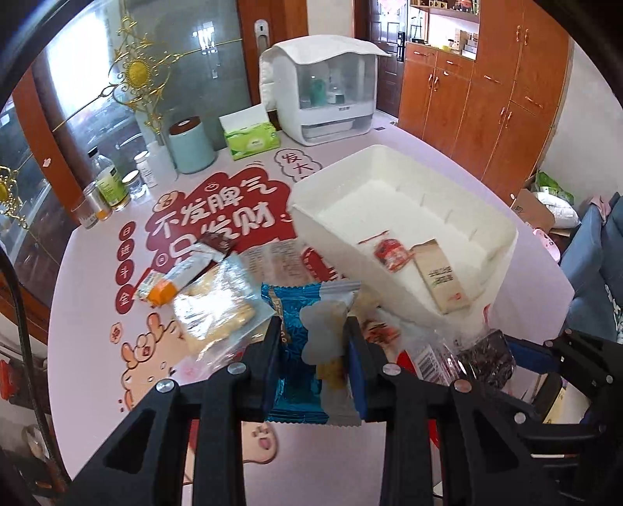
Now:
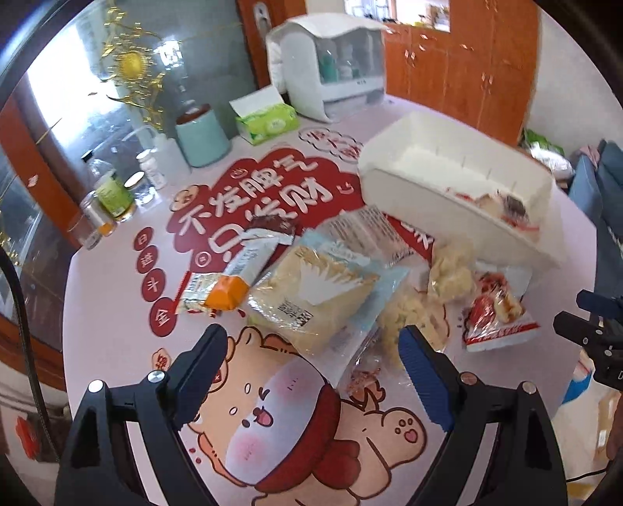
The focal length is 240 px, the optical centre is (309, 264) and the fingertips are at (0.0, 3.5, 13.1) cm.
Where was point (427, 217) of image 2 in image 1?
[338, 260]
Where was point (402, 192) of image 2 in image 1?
[317, 233]
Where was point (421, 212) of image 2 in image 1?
[333, 254]
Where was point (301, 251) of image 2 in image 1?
[217, 272]
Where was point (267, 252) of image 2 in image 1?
[201, 265]
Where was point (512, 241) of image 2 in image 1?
[412, 300]
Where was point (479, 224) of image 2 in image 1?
[381, 277]
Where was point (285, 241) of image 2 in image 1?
[217, 259]
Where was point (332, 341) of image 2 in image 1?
[213, 347]
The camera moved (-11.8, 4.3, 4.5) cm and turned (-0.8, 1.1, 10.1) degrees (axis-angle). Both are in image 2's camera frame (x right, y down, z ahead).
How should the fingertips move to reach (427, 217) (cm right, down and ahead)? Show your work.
In image 1: (338, 260)
Lens distortion: too large to triangulate
Depth by eye ≈ 27.3 cm
Right of the camera ≈ 14.9 cm
Down from the camera ≈ -5.9 cm
Offset = (right, down, depth) − fingertips = (14.9, -5.9, 27.3) − (0.0, 3.5, 13.1) = (14.9, -9.4, 14.2) cm
Between the fingers? no
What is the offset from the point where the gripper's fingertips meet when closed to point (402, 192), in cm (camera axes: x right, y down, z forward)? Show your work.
In image 1: (317, 233)
Lens distortion: too large to triangulate
Depth by eye ≈ 27.1 cm
Right of the camera ≈ 11.5 cm
Down from the camera ≈ -8.8 cm
Offset = (right, down, depth) − fingertips = (11.5, -8.8, 27.1) − (0.0, 3.5, 13.1) = (11.5, -12.3, 14.0) cm
Between the fingers? no
